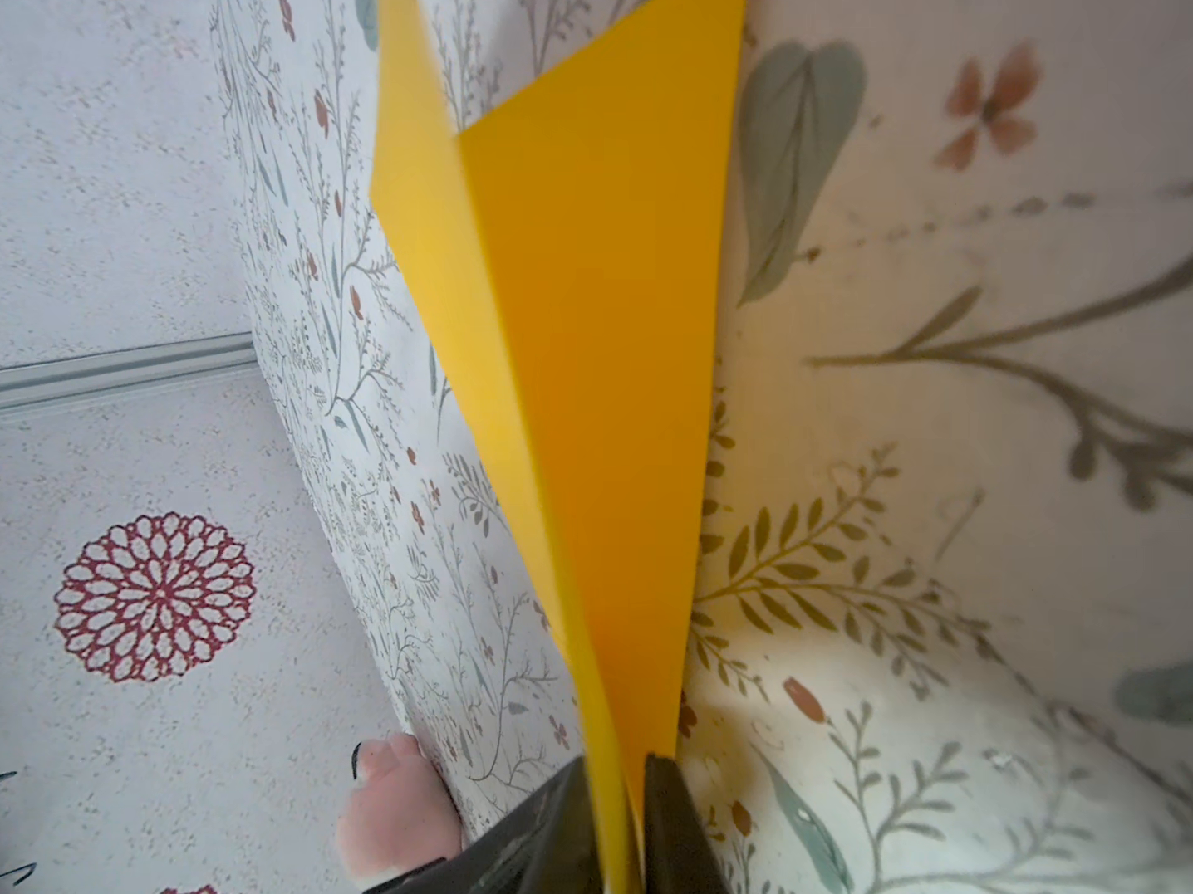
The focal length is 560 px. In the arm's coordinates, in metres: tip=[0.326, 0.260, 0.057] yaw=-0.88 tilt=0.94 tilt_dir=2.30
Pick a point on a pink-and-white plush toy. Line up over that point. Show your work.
Pink-and-white plush toy: pixel (400, 829)
Spot straight below the gripper: (773, 675)
Error right in the image ≈ -0.263 m
Error up in the image ≈ -0.345 m
Image right, in the arm's axes = (cos(yaw), sin(yaw)) = (cos(-0.88), sin(-0.88)) = (0.637, -0.771)
Image up, in the arm's axes = (-sin(yaw), cos(yaw)) = (0.771, 0.637)
Move = error right × image right + error up × image up = -0.263 × (0.637, -0.771) + (-0.345) × (0.771, 0.637) = (-0.434, -0.017) m
Goal = tip + move = (0.326, 0.260) + (-0.434, -0.017) = (-0.108, 0.243) m
Distance to move = √((-0.434)² + (-0.017)²) = 0.434 m
Lined up before moving (within 0.02 m)? 0.434 ≥ 0.02, so no
